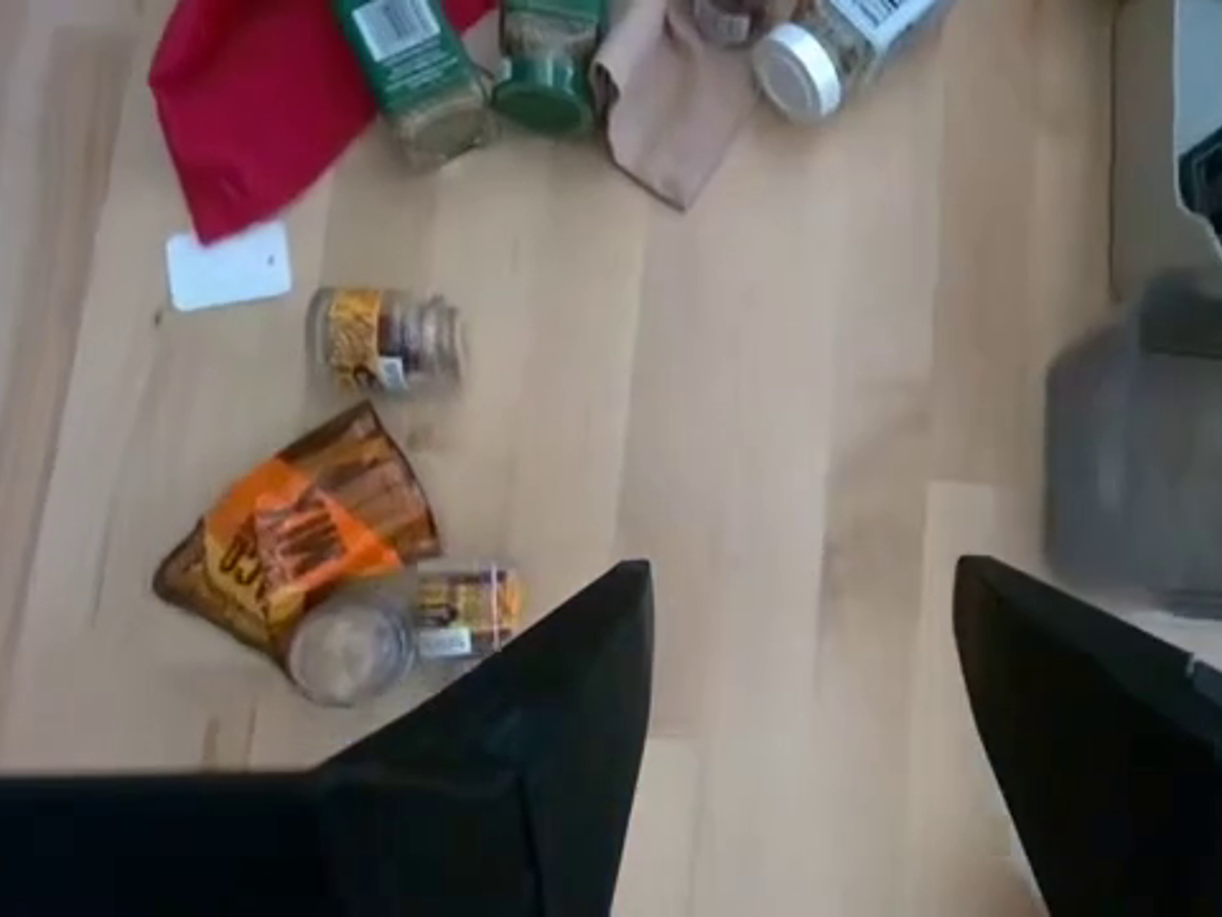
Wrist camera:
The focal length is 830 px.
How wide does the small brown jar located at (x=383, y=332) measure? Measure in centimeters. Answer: approx. 4.0 cm
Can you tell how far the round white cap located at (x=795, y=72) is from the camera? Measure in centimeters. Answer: approx. 36.6 cm
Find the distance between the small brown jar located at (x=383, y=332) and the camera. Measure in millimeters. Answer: approx. 326 mm
